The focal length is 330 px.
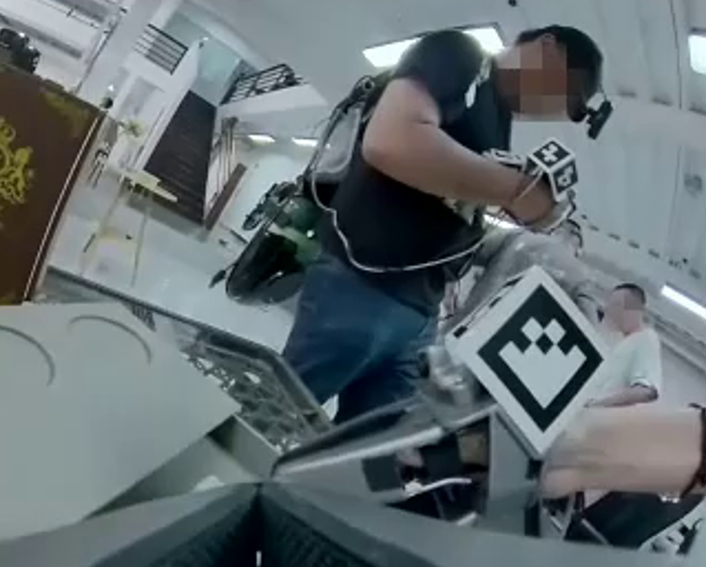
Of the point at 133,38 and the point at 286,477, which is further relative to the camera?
the point at 133,38

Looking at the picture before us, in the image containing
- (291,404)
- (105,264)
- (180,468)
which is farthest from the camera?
(105,264)

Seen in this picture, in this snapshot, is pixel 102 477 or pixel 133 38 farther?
pixel 133 38

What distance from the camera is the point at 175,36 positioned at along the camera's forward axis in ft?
18.567

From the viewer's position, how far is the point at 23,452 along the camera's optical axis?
0.325ft

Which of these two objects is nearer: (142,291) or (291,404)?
(291,404)

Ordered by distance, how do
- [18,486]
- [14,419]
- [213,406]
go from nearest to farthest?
1. [18,486]
2. [14,419]
3. [213,406]

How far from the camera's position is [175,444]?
0.188m

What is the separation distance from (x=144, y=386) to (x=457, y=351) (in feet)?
0.733

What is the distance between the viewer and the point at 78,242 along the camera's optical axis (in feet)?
6.668

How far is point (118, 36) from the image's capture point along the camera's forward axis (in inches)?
86.69

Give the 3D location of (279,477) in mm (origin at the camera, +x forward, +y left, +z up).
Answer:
(168, 37, -110)

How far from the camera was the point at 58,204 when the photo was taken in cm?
22.2

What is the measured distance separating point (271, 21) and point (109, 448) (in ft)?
13.541

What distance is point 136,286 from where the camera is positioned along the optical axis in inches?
80.67

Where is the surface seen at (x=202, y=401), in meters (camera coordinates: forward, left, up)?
(0.254, 0.126, -0.102)

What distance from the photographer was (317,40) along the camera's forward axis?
10.379 feet

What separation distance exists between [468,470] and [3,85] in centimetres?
43.6

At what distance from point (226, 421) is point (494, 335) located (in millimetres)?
245

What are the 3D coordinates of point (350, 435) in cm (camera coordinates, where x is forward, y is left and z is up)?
(19.7, -0.2, -9.3)

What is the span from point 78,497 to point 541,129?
11.564ft

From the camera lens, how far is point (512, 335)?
160 millimetres

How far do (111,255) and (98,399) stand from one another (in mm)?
2712
